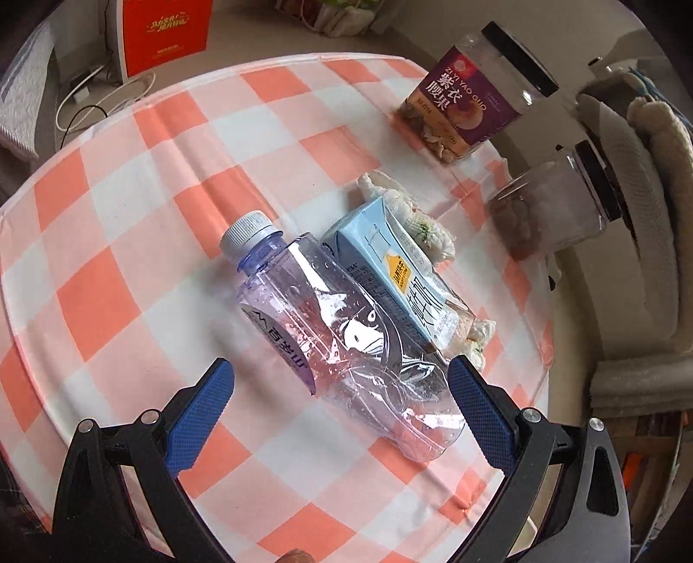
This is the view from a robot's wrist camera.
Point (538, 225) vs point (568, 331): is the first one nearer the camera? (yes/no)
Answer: Yes
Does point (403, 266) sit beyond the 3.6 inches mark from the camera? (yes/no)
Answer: Yes
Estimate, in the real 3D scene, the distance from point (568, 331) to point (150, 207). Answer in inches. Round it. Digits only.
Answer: 53
